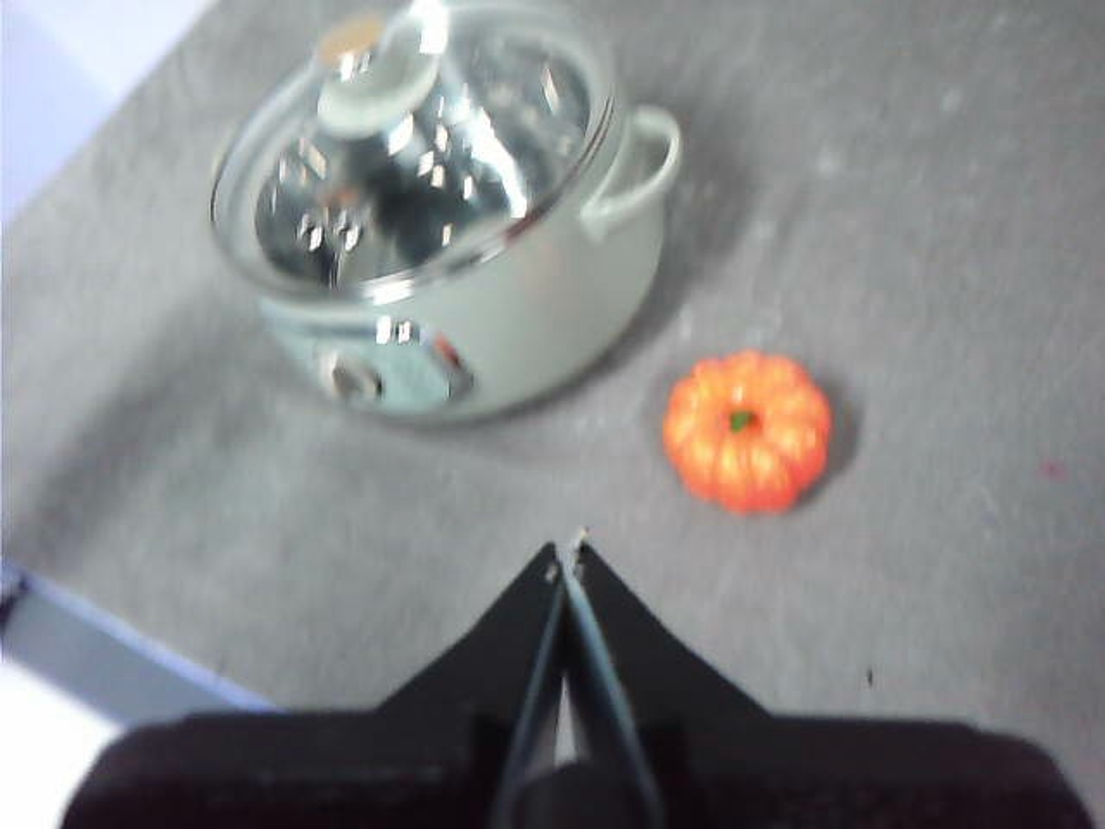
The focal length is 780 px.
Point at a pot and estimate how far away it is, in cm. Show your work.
Location: (520, 311)
Endpoints: (288, 357), (610, 59)
Size in pixels = √((610 − 288)² + (357 − 59)²) = 439 px
True size ≈ 23.5 cm
Depth = focal length × true size / size in pixels = 780 × 23.5 / 439 = 41.8 cm
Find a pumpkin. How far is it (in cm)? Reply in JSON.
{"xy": [746, 430], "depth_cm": 37.3}
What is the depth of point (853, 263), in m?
0.462
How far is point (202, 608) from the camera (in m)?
0.472
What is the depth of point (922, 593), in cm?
36.0
